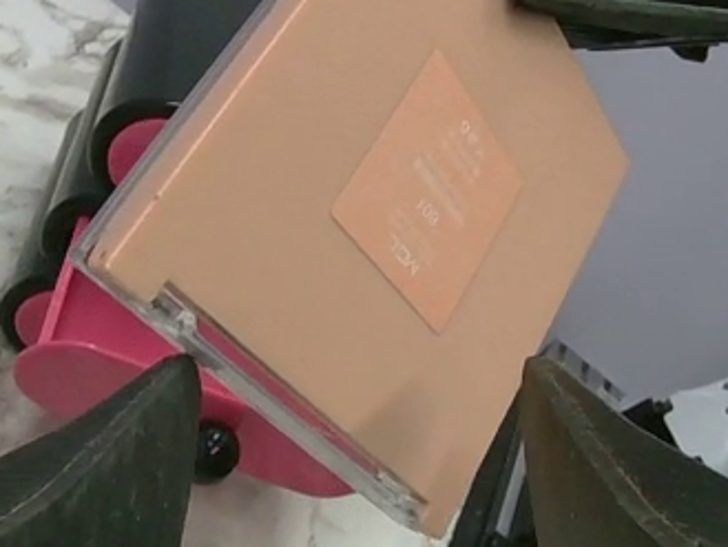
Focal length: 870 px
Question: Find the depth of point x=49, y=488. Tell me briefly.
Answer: Point x=49, y=488 sits about 0.091 m away.

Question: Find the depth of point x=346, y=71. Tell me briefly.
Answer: Point x=346, y=71 sits about 0.149 m away.

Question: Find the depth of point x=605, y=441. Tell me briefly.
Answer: Point x=605, y=441 sits about 0.101 m away.

